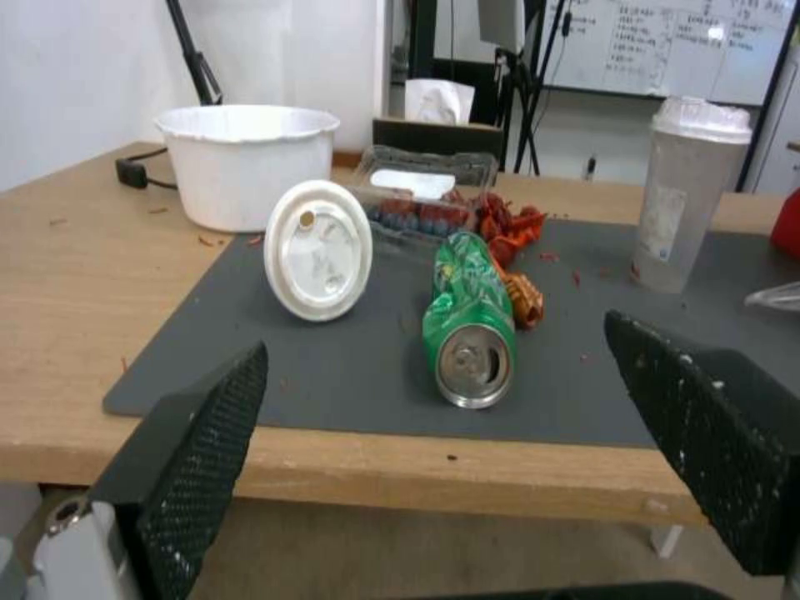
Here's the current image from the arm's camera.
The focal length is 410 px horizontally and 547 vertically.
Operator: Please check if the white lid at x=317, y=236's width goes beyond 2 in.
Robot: Yes.
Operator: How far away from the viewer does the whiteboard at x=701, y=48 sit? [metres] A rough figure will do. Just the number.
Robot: 2.32
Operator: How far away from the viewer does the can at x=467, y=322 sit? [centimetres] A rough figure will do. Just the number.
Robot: 27
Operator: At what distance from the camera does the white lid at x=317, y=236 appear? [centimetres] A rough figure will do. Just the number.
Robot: 33
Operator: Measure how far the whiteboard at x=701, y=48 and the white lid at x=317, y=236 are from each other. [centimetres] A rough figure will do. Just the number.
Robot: 290
